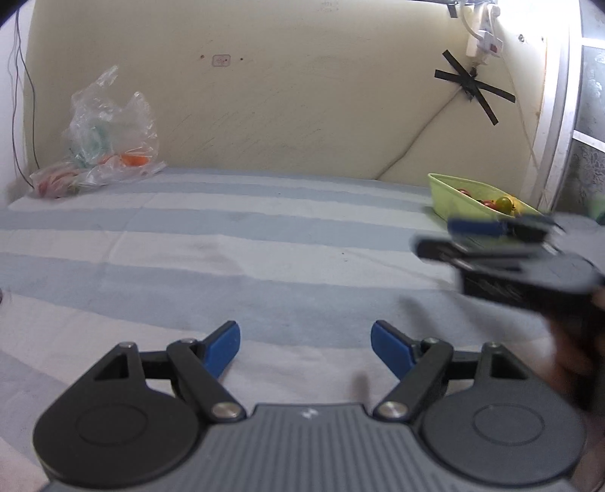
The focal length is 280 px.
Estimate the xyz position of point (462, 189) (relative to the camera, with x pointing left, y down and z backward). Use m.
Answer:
(-0.261, -0.120, -0.417)

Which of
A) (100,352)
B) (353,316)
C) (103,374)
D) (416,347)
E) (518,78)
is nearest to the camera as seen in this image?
(103,374)

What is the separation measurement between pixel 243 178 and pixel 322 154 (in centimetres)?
16.8

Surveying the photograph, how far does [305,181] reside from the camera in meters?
0.46

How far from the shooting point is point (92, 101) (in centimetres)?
34.3

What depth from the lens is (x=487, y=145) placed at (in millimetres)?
513

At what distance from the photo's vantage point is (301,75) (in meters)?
0.43

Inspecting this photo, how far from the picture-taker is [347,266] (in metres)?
0.24

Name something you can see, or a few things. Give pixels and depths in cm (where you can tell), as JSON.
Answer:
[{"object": "blue-and-white striped cloth", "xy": [246, 242], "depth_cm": 25.9}, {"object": "clear plastic bag", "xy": [102, 139]}, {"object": "lime green basket", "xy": [459, 198], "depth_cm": 31.6}, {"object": "black cross", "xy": [475, 86], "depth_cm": 43.4}]

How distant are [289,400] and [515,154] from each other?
0.73 m

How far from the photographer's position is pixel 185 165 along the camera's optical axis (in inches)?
19.70

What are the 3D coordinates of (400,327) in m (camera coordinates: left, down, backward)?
(-0.063, 0.047, -0.185)

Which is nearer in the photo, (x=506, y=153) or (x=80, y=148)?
(x=80, y=148)

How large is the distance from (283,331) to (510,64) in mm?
722

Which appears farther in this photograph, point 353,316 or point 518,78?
point 518,78

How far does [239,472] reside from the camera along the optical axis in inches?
1.59

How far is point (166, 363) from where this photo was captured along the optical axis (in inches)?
3.38

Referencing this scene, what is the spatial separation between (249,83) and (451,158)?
439mm
